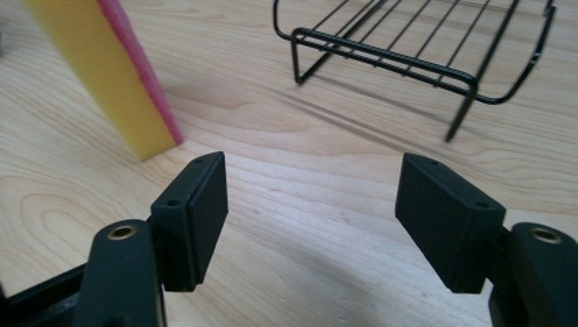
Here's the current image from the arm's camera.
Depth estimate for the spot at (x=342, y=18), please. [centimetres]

approx. 27 cm

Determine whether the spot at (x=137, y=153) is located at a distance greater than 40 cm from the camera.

no

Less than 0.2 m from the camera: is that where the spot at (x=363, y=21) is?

no

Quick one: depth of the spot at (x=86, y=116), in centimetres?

approx. 22 cm

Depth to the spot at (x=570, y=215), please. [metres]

approx. 0.14 m

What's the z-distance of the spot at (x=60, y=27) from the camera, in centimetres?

approx. 12 cm

